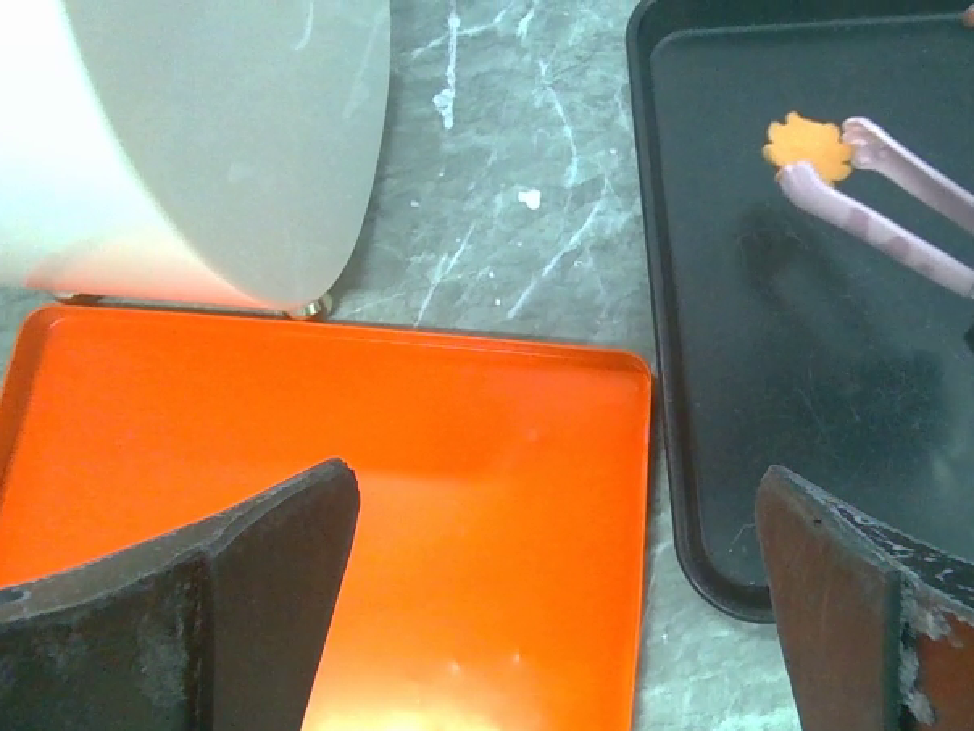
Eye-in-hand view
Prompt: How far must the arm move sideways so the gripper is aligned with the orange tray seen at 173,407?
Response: 203 millimetres left

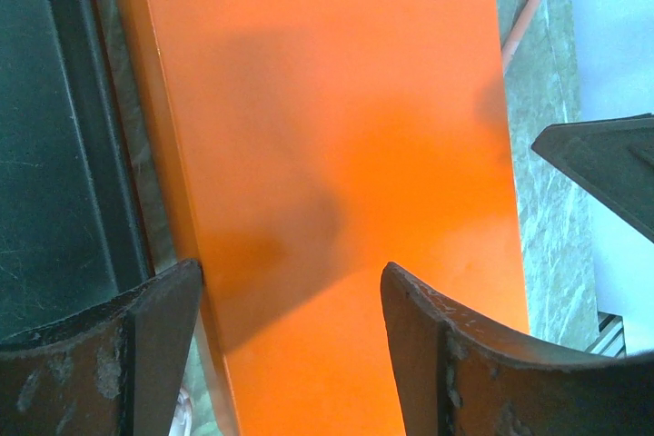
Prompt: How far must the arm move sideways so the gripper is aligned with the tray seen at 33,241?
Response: 115 millimetres left

